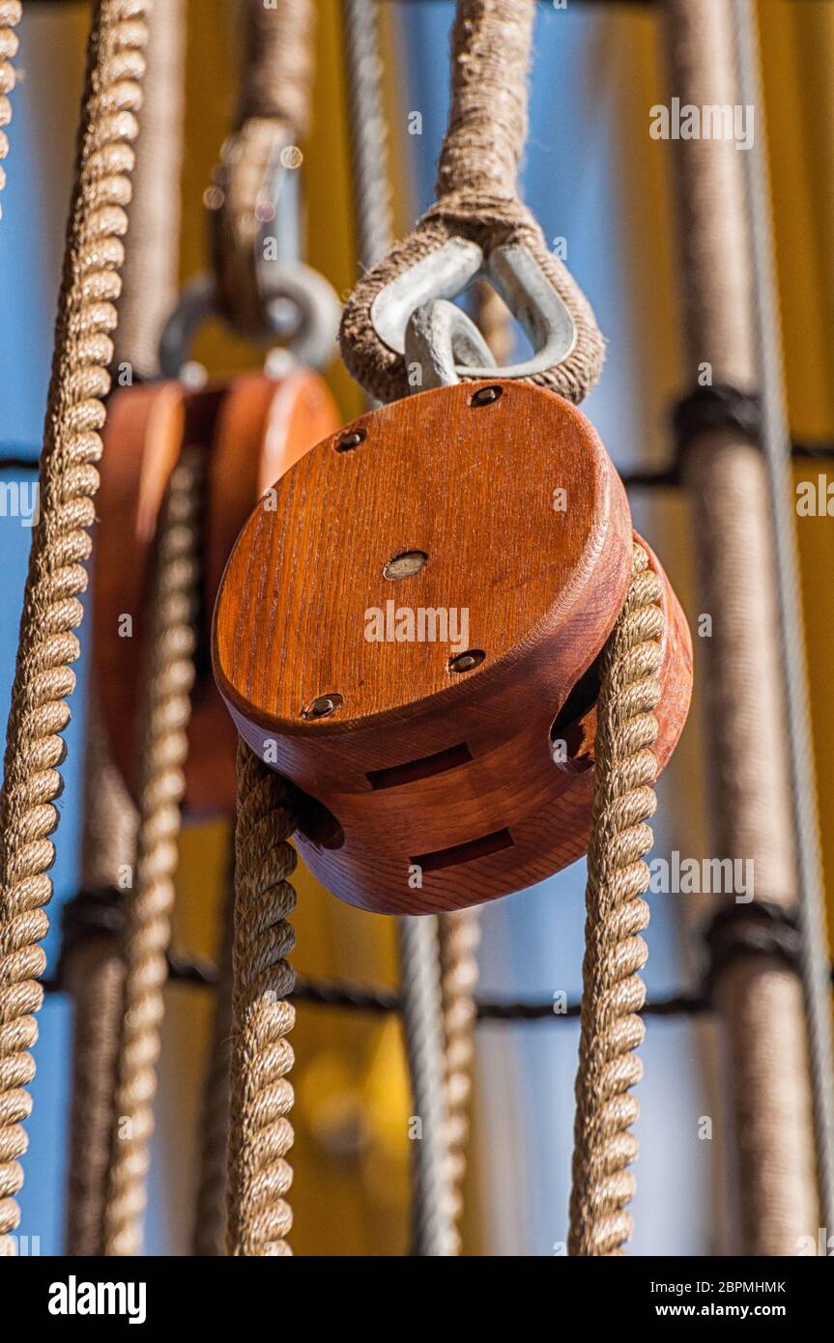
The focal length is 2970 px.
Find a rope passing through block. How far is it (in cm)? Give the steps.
Pixel: (617, 922)
Edge pixels: (595, 1254), (638, 546)
Size in the image = sqrt((638 - 595)^2 + (1254 - 546)^2) = 709 px
Actual size: about 27.2 cm
Depth = focal length * actual size / size in the image = 2970 * 27.2 / 709 = 113.9 cm
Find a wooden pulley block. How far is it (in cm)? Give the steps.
Pixel: (438, 642)
Edge pixels: (402, 912), (471, 385)
Size in the image = sqrt((471 - 402)^2 + (912 - 385)^2) = 531 px
Actual size: about 21.1 cm
Depth = focal length * actual size / size in the image = 2970 * 21.1 / 531 = 118.0 cm
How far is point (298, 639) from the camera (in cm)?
117.6
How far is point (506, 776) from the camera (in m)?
1.18
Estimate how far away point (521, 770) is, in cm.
118.2
